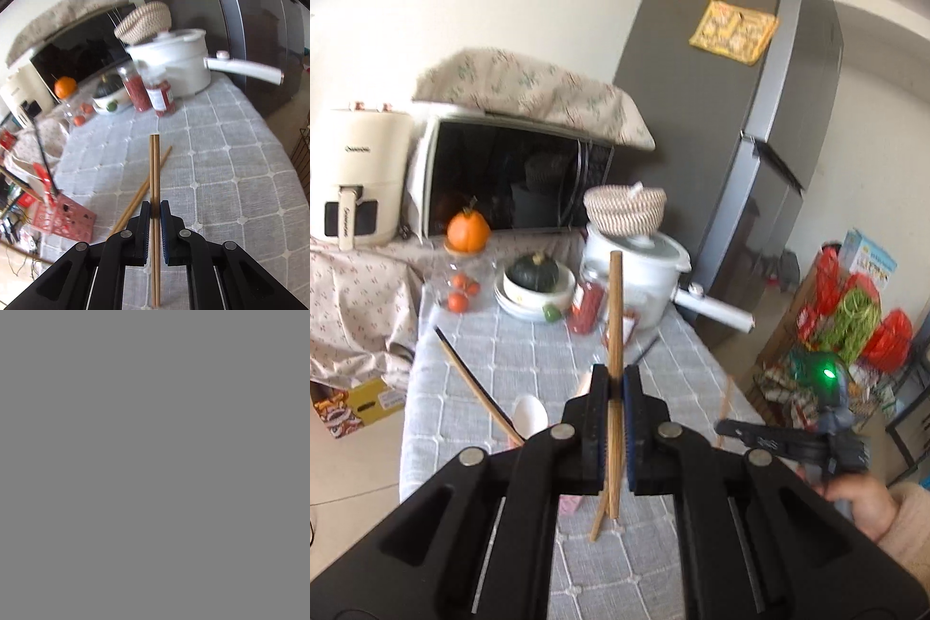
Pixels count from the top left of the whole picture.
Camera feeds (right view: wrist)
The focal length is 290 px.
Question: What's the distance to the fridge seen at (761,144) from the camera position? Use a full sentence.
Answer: From the viewpoint of this photo, the fridge seen at (761,144) is 57.8 centimeters away.

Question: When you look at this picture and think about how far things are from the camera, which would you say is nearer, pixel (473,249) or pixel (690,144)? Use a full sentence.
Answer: Of pixel (690,144) and pixel (473,249), the one nearer the lens is pixel (473,249).

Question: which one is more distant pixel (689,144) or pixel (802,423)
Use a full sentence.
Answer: Seen from the camera, of pixel (689,144) and pixel (802,423) the further one is pixel (689,144).

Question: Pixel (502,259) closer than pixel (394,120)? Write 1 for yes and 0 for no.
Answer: 0

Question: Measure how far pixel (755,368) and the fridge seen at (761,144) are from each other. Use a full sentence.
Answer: Between pixel (755,368) and the fridge seen at (761,144), the distance is 97.2 centimeters.

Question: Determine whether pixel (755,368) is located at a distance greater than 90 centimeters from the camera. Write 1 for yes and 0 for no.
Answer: 1

